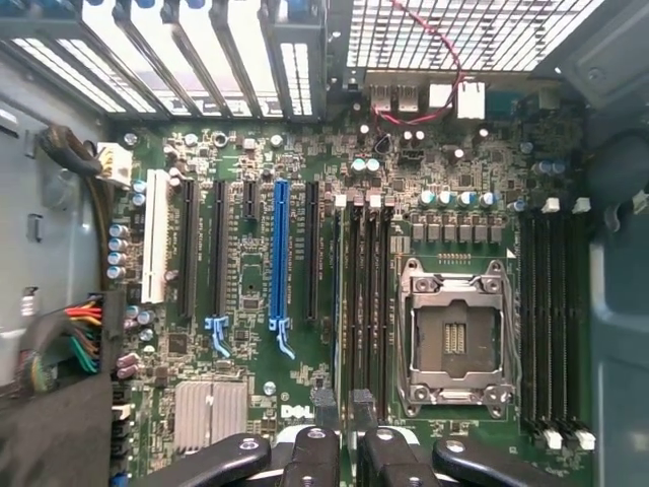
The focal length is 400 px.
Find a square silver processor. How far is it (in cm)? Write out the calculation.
Position in the image: (456, 342)
Endpoints: (455, 404), (458, 274)
Span in the image = √((458 − 455)² + (404 − 274)²) = 130 px
Actual span ≈ 8.4 cm
Distance from the camera = focal length × actual span / span in the image = 400 × 8.4 / 130 = 25.8 cm
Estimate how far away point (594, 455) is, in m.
0.257
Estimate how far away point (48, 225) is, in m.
0.219
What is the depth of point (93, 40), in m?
0.179
